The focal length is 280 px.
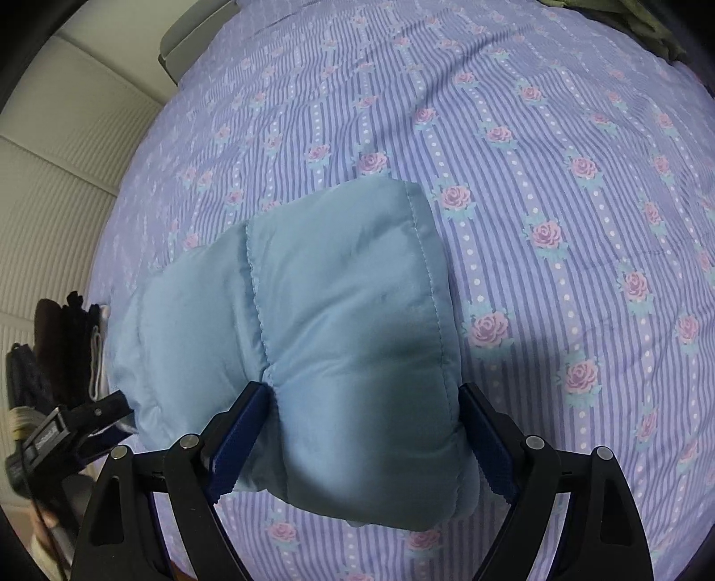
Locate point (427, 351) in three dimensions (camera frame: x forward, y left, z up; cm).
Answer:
(9.8, -2.4, -1.6)

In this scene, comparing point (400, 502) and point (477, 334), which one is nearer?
point (400, 502)

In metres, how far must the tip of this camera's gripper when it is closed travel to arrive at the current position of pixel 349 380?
0.036

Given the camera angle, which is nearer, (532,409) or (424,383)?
(424,383)

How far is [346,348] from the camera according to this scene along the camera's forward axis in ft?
0.325

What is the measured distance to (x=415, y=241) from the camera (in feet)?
0.343

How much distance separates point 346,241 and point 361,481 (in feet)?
0.303

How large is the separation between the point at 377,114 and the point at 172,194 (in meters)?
0.314

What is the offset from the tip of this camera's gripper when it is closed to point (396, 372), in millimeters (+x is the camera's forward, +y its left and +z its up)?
(-33, -12, 13)

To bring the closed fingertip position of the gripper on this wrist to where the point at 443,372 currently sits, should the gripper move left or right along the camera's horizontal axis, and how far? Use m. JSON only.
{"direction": "right", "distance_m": 0.030}

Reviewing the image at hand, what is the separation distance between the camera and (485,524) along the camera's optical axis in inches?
4.37

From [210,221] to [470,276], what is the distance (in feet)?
0.805

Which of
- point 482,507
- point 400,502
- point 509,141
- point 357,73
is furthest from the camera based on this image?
point 357,73

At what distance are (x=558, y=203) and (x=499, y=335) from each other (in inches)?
3.64

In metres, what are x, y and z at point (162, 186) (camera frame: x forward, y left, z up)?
(0.348, 0.341, 0.208)

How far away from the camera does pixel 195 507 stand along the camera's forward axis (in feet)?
0.139

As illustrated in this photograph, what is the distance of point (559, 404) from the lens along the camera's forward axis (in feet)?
0.366

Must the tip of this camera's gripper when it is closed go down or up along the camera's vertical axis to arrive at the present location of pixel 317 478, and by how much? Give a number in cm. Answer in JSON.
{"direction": "down", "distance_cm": 3.1}

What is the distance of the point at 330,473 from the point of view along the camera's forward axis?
0.091 meters

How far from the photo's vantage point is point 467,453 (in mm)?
97

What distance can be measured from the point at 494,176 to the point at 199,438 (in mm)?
203

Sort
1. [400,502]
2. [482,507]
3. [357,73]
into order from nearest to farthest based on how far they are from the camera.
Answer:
[400,502]
[482,507]
[357,73]

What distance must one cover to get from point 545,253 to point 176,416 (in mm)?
224

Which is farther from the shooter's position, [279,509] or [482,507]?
[279,509]

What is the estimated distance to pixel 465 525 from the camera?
0.379 feet

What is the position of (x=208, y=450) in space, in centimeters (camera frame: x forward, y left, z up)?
(6.7, 4.7, -4.4)

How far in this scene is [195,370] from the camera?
116 millimetres
